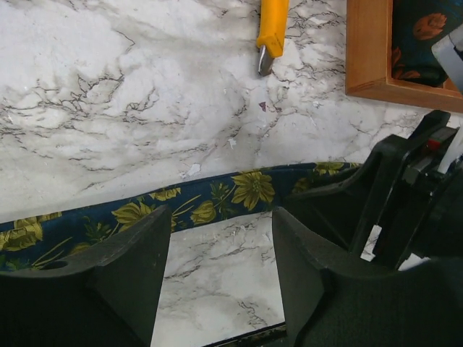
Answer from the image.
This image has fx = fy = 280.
How far is the orange-yellow utility knife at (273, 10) laterally from where the fingertips are? Answer: Just about 4.1 cm right.
How far in front of the tool tip does the orange-yellow utility knife sit along the tool axis, ignoring sideways offset? Answer: Around 17.8 cm forward.
